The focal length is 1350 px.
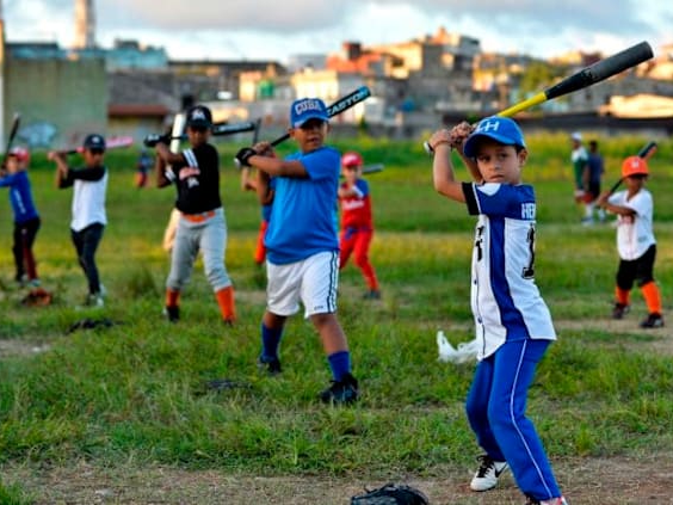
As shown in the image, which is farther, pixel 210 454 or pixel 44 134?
pixel 44 134

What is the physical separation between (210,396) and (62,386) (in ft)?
3.28

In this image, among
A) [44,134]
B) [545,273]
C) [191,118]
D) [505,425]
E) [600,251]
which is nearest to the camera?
[505,425]

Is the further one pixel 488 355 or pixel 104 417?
pixel 104 417

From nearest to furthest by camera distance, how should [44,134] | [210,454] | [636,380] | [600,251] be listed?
[210,454], [636,380], [600,251], [44,134]

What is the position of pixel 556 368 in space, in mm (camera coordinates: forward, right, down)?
(9574, 1564, 823)

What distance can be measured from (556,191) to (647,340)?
2602 cm

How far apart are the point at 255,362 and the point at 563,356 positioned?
2264 millimetres

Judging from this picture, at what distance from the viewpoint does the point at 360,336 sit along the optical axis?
10.8 m

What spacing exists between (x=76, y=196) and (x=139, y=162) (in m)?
31.4

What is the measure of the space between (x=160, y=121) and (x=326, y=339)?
65.4 meters

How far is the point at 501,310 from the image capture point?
6.16m

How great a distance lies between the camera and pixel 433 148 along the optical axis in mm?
6531

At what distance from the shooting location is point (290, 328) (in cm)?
1142

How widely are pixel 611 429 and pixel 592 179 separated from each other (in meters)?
20.4

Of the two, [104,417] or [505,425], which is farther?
[104,417]

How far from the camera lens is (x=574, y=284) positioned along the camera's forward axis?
1583 cm

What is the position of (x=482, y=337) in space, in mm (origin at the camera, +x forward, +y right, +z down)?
(6270, 680, 394)

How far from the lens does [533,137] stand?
5446 centimetres

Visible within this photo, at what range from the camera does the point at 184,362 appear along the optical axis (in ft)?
32.6

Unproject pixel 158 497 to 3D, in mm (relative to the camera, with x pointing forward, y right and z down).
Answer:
(6588, -867, 1190)

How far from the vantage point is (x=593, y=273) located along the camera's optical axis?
54.7 ft

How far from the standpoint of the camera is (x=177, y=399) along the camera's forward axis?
8551 millimetres
